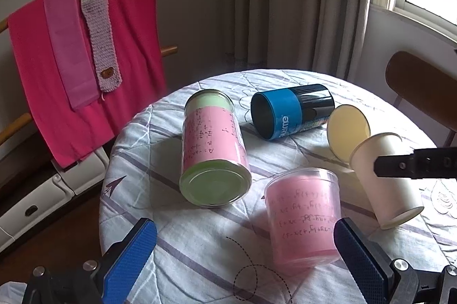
[request] If a scanner moves across this frame right to left, which of the white paper cup at pixel (396, 199) or the pink plastic cup at pixel (303, 205) gets scanned earlier?
[reply] the white paper cup
[request] Would shifting the white paper cup at pixel (396, 199) to the right, in the camera's view, reduce its clearance from the pink plastic cup at pixel (303, 205)?
[reply] no
